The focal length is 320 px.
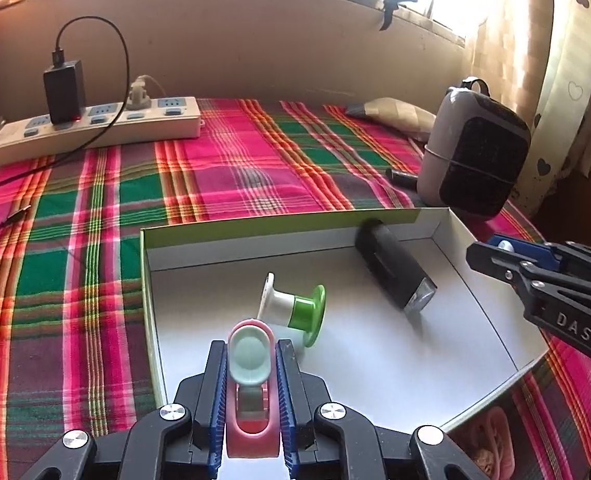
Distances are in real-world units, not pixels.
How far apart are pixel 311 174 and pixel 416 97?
0.465 m

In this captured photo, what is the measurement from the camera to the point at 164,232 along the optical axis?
0.166 meters

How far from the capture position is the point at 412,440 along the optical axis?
65 millimetres

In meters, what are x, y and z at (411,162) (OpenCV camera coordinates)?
(0.158, -0.105, 0.405)

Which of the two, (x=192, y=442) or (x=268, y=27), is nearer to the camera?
(x=192, y=442)

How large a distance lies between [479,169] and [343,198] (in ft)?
0.479

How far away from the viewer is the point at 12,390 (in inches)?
4.04

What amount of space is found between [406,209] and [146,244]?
0.601 feet

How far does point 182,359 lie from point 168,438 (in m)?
0.088

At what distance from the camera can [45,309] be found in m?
0.142

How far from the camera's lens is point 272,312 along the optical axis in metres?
0.155

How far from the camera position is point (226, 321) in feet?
0.554

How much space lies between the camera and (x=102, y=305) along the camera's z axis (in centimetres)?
15.6

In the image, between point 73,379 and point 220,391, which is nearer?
point 220,391

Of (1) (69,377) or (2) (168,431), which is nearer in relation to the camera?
(2) (168,431)

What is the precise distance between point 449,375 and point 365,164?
25.3cm

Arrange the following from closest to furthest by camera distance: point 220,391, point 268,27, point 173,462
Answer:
point 173,462 → point 220,391 → point 268,27

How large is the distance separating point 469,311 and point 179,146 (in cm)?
30.5

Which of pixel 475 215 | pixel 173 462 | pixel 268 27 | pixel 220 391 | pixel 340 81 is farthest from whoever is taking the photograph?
pixel 340 81

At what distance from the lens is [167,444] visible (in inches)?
2.40

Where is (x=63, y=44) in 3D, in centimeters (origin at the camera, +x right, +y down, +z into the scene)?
(-33.1, -31.4, 32.2)

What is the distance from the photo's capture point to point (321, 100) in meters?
0.560

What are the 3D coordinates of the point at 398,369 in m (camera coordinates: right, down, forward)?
(0.062, 0.074, 0.170)
